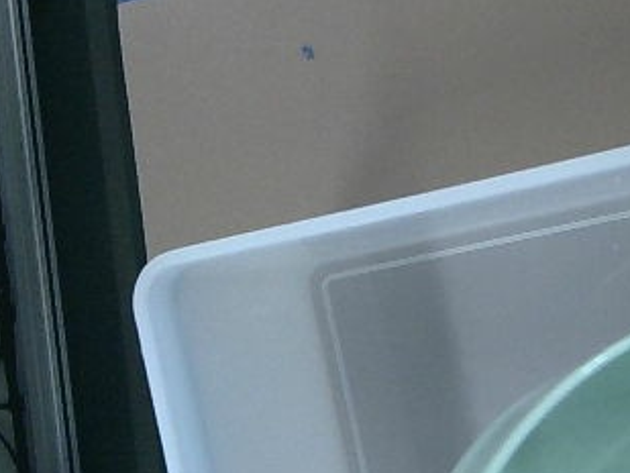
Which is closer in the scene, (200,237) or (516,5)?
(516,5)

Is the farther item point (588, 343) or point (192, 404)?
point (588, 343)

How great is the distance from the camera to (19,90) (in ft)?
3.981

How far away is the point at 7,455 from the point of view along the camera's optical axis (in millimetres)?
1238

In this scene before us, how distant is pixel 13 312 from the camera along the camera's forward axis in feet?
4.026

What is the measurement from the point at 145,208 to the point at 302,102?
0.076 m

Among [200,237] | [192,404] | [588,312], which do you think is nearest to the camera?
[192,404]

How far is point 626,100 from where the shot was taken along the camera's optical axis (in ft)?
1.016

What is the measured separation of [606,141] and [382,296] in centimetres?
9.5

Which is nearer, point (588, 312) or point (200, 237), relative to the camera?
point (588, 312)

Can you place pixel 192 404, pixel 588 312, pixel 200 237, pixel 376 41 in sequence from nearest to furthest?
pixel 192 404 → pixel 588 312 → pixel 376 41 → pixel 200 237

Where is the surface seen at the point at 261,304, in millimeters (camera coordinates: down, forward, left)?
(25, 356, 20)

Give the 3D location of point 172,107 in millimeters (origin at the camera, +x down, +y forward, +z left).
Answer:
(-50, 367, 55)

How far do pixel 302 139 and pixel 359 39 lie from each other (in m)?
0.042

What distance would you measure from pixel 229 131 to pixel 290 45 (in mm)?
40

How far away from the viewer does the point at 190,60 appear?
36.4 centimetres

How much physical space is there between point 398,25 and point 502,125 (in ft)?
0.172

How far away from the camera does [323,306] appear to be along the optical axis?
34.9 centimetres

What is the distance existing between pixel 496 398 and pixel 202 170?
0.137 meters

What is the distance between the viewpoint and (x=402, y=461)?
34.1cm

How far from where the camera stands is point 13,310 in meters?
1.227

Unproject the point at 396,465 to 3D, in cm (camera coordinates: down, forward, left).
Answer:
(8.1, 34.2, -2.9)

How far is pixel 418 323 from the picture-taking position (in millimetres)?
337
